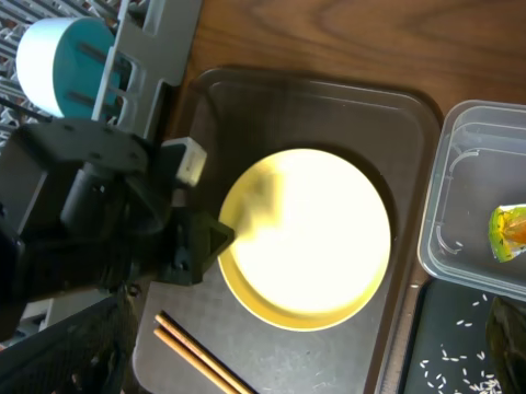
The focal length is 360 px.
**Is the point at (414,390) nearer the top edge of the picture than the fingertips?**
No.

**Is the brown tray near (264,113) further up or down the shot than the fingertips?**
Up.

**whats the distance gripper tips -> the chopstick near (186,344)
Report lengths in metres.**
~0.370 meters.

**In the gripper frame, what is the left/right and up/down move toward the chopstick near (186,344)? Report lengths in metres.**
0.140 meters left and 0.256 meters down.

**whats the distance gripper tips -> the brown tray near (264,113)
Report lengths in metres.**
~0.349 meters.

